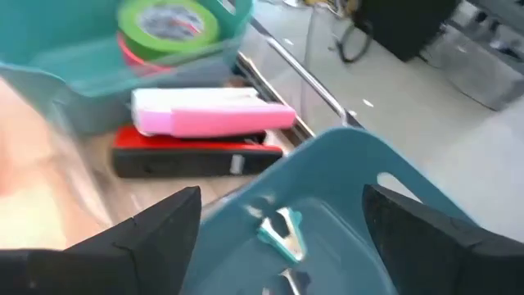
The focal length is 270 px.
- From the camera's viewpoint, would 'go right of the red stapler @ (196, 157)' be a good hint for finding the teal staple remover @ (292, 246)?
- Yes.
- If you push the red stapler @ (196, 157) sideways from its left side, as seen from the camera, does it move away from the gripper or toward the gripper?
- Toward the gripper.
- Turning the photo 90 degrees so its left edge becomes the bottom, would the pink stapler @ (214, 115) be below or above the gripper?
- Below.
